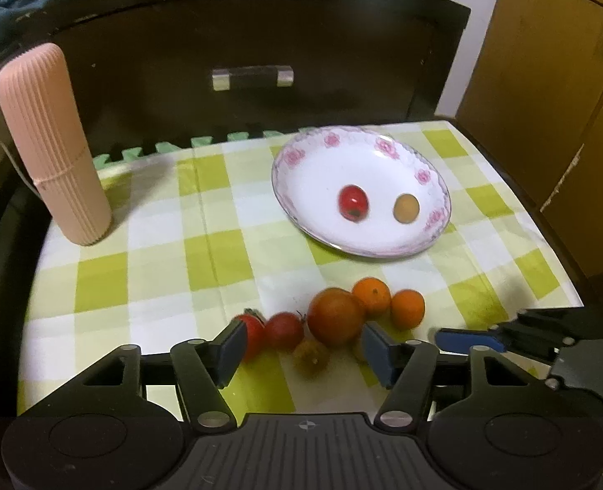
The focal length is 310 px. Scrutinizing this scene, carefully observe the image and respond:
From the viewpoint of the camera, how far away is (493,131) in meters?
0.759

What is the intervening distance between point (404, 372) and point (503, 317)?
24.8 centimetres

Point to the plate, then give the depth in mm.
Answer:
(307, 158), 333 mm

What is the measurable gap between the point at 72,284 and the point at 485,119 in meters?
1.045

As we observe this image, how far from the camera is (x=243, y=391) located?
20.1cm

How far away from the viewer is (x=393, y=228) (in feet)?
0.979

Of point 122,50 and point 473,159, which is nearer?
point 122,50

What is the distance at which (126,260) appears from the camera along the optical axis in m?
0.252

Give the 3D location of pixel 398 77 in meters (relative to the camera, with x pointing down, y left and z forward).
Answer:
(-0.226, -0.128, 0.359)

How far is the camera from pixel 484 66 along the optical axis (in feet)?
2.350

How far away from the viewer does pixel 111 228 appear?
27.0 cm

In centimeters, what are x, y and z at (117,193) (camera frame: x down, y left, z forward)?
(-5.8, 20.3, 29.7)

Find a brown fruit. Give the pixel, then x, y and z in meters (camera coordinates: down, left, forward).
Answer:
[406, 208], at (-0.036, -0.102, 0.291)

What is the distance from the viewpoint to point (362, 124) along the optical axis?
41.0cm

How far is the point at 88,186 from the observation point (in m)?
0.219

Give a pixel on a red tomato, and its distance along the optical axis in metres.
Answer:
(353, 202), 0.283 metres

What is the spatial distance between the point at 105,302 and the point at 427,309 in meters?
0.282

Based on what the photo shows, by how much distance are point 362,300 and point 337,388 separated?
0.071m

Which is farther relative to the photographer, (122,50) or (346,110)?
(346,110)

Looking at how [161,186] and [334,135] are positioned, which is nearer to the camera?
[161,186]
